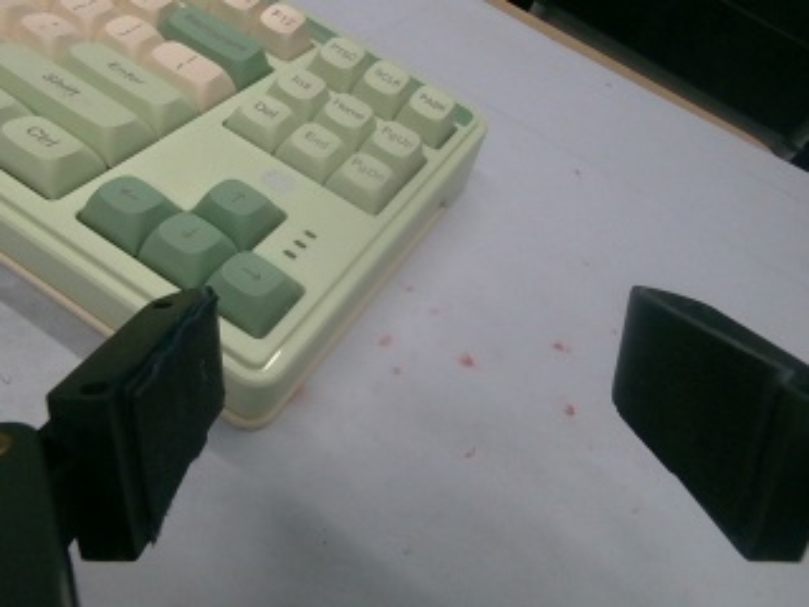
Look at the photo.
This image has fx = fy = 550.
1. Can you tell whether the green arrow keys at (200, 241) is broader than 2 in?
Nope
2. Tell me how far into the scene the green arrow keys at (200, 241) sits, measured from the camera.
13.5 cm or so.
